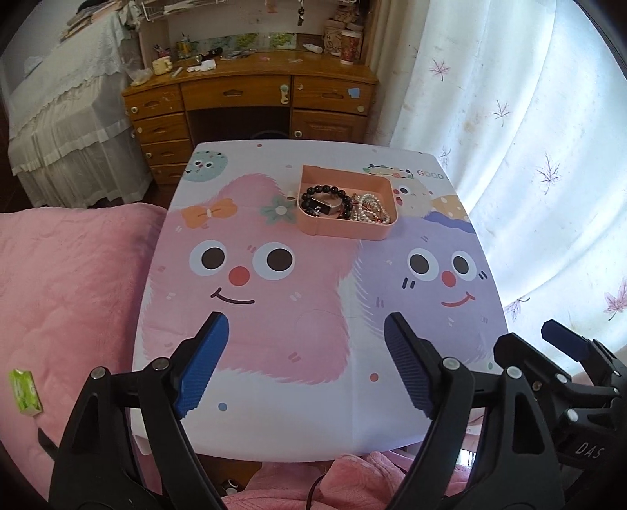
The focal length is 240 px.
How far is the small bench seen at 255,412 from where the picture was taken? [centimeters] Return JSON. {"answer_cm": 26}
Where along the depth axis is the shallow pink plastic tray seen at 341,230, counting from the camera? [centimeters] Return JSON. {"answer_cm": 41}
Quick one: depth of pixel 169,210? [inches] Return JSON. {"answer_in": 17}
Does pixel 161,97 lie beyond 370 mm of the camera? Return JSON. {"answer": true}
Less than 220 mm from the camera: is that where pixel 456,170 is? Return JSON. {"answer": false}
